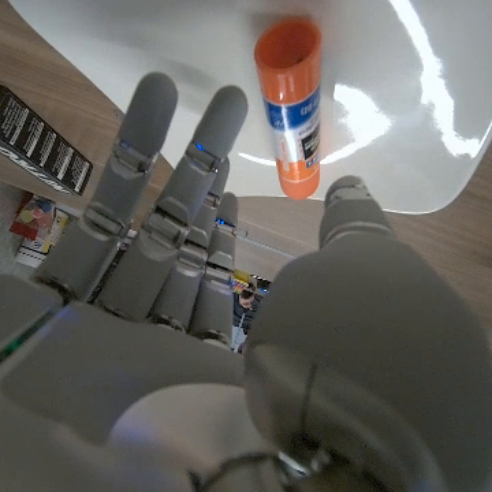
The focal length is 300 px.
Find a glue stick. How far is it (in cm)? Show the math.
Position in the image: (291, 101)
Edges: (266, 107), (319, 108)
Apparent size = √((319 - 266)² + (108 - 107)²) = 53 px
Real size ≈ 2.4 cm
Distance = focal length × real size / apparent size = 300 × 2.4 / 53 = 13.6 cm
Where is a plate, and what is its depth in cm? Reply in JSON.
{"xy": [470, 125], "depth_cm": 13.6}
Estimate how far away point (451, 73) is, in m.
0.12
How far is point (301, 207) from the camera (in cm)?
30.7
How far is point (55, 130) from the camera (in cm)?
33.1
